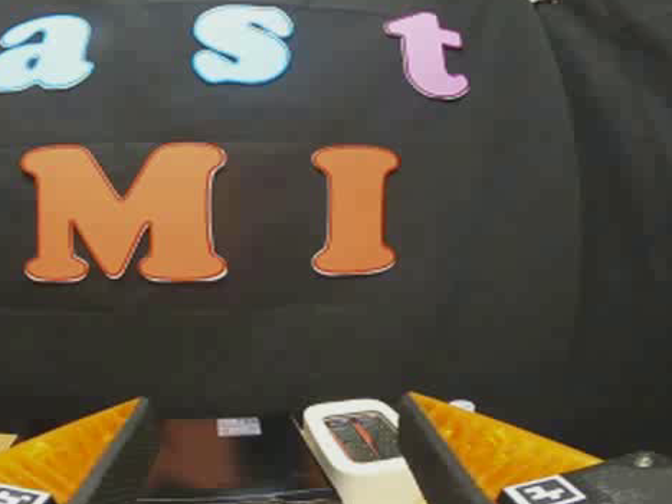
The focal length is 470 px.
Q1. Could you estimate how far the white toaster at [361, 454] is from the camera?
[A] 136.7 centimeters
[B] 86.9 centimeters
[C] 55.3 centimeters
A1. C

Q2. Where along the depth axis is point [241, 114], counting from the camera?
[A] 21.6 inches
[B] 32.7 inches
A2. B

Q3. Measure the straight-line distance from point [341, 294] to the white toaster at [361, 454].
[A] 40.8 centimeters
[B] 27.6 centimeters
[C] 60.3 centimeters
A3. A

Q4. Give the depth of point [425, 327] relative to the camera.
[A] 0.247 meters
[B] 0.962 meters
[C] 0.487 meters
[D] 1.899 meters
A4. B

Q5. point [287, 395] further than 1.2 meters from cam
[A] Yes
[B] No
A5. B

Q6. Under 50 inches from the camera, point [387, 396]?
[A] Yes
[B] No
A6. A

